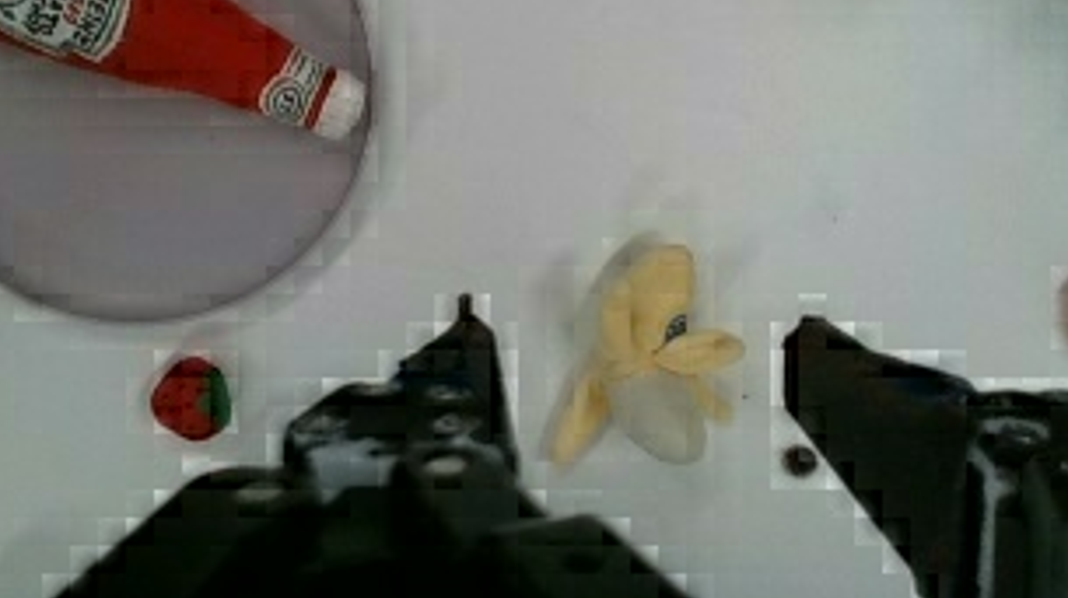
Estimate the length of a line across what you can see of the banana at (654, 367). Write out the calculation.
Actual size ≈ 6.7 cm
Edges: (595, 346), (714, 389)
Size in the image = √((714 - 595)² + (389 - 346)²) = 127 px
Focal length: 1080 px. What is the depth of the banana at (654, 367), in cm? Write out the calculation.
Distance = focal length · actual size / size in the image = 1080 · 6.7 / 127 = 57.0 cm
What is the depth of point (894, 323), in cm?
57.3
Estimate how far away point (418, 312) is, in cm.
56.3
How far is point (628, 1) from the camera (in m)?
0.567
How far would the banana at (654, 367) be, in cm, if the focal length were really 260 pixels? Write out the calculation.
Distance = focal length · actual size / size in the image = 260 · 6.7 / 127 = 13.7 cm
